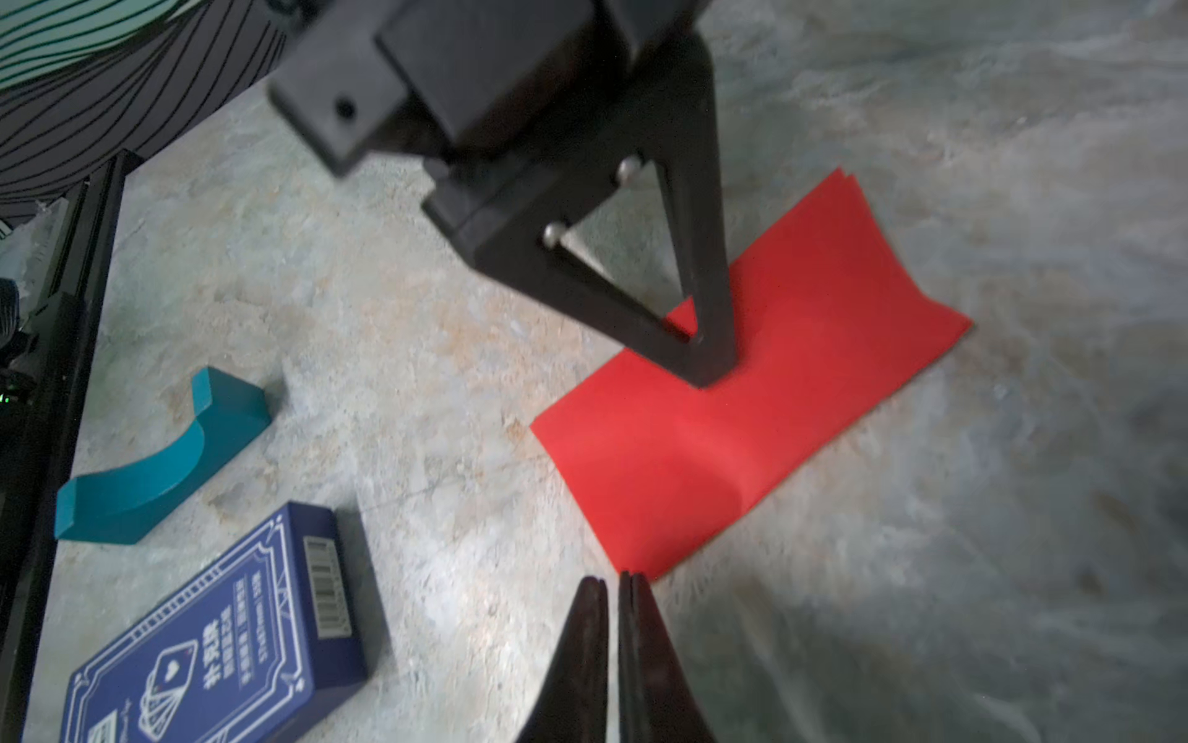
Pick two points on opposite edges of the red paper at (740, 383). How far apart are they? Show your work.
Actual span ≈ 12.2 cm
Endpoints: (583, 512), (895, 257)
Span in the image = √((895 − 583)² + (512 − 257)²) = 403 px
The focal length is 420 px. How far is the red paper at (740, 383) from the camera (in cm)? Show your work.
Distance = focal length × actual span ÷ span in the image = 420 × 12.2 ÷ 403 = 12.7 cm
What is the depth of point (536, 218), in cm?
9.2
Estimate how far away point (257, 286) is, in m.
0.239
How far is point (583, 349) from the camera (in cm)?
15.6
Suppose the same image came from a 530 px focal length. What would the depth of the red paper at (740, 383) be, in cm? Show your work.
Distance = focal length × actual span ÷ span in the image = 530 × 12.2 ÷ 403 = 16.0 cm
